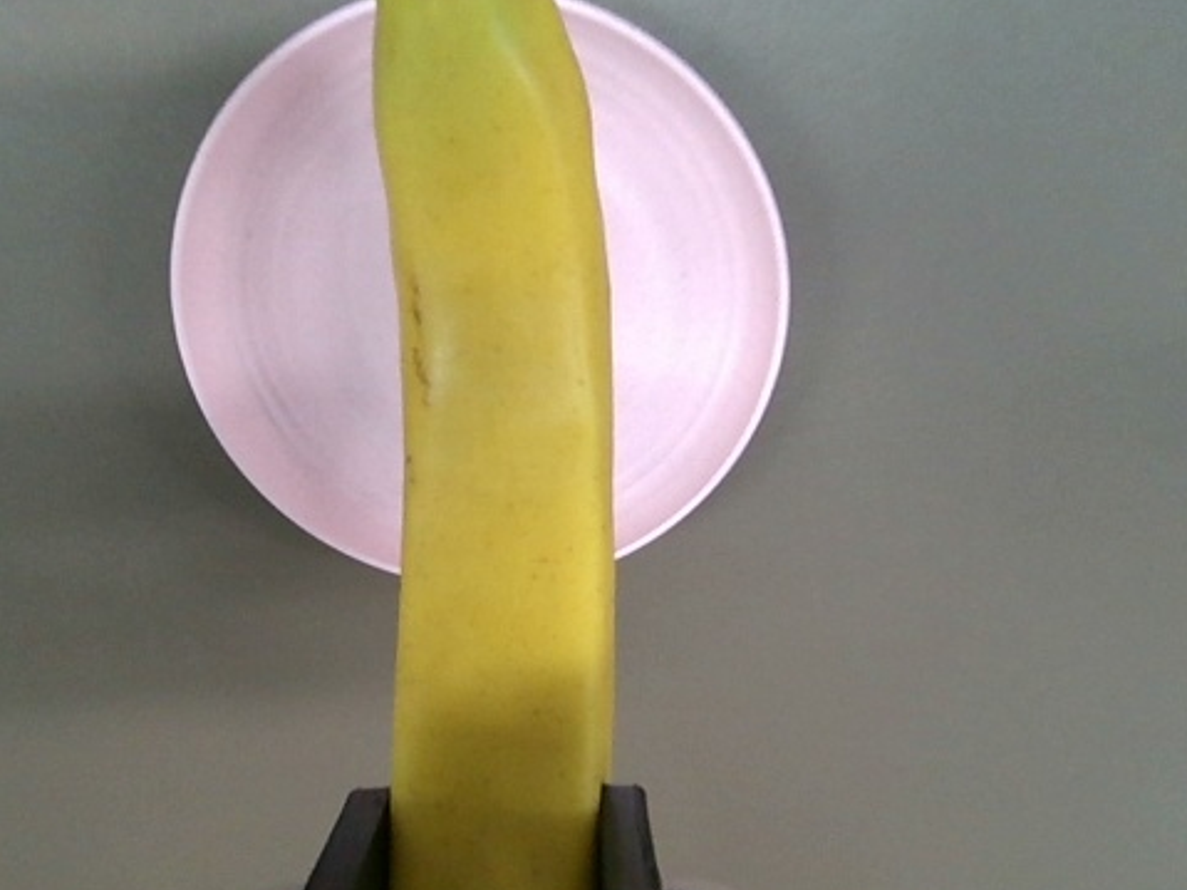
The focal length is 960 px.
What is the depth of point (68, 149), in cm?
31.0
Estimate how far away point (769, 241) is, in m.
0.305
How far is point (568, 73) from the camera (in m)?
0.127
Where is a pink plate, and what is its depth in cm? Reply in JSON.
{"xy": [286, 313], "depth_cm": 32.3}
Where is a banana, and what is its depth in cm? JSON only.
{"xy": [484, 115], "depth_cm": 12.1}
